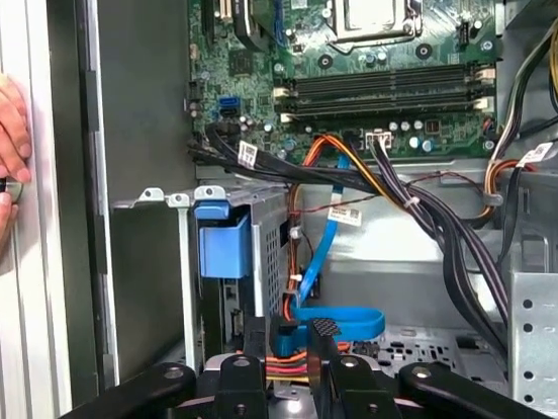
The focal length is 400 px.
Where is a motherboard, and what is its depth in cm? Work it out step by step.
Pixel: (358, 36)
Edge pixels: (190, 47), (498, 47)
Size in the image = 498 − 190 = 308 px
True size ≈ 24.6 cm
Distance = focal length × true size ÷ size in the image = 400 × 24.6 ÷ 308 = 31.9 cm
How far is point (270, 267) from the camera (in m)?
0.241
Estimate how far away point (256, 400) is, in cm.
9.1
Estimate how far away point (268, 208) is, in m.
0.243
